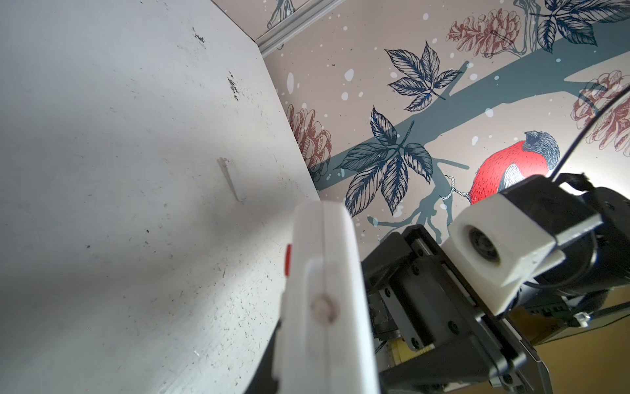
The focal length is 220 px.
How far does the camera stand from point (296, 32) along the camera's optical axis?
2.434 ft

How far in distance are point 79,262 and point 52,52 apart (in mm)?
166

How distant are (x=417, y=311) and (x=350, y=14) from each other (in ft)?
2.61

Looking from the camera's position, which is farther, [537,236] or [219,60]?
[219,60]

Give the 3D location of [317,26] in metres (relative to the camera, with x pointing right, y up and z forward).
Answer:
(0.012, 0.507, 0.723)

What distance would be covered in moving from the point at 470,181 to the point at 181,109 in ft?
2.45

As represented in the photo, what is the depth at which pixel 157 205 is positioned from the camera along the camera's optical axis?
217mm

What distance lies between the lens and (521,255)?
9.7cm

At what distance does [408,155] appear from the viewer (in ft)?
2.30

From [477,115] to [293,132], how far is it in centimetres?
56.7

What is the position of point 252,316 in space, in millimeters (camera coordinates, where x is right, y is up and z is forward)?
(-77, -146, 279)

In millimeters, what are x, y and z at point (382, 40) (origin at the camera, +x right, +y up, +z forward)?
(209, 433, 675)

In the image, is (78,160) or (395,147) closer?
(78,160)

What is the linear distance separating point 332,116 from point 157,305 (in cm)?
68.1

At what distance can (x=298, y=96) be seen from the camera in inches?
30.42

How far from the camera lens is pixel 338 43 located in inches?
28.05

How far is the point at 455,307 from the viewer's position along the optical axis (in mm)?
145

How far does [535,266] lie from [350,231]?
9.8cm

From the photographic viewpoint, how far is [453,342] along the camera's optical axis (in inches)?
5.26

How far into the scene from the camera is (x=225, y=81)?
1.432ft

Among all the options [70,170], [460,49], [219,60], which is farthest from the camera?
[460,49]

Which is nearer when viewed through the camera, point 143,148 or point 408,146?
point 143,148

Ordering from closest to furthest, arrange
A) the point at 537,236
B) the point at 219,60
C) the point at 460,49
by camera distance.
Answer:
the point at 537,236, the point at 219,60, the point at 460,49
